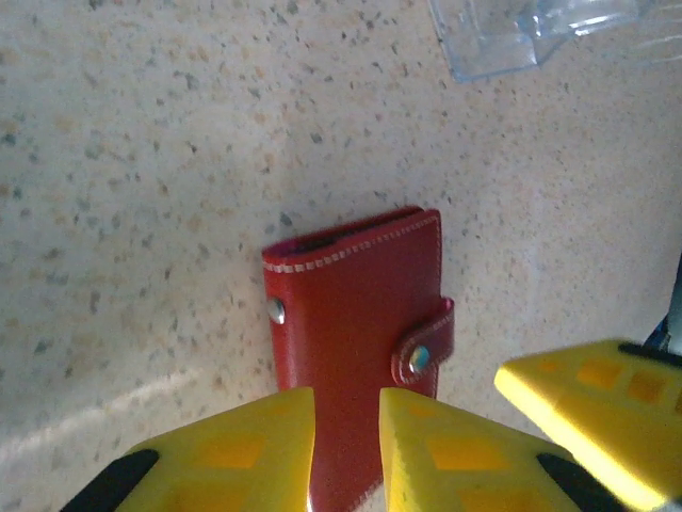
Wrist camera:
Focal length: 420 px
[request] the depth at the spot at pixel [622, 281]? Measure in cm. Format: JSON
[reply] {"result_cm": 37.9}
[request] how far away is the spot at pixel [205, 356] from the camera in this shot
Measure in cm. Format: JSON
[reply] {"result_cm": 11.7}
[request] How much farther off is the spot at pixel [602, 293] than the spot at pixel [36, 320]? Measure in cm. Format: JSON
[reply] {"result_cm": 25.7}
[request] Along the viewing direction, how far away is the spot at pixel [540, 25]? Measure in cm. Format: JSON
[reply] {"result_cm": 14.9}
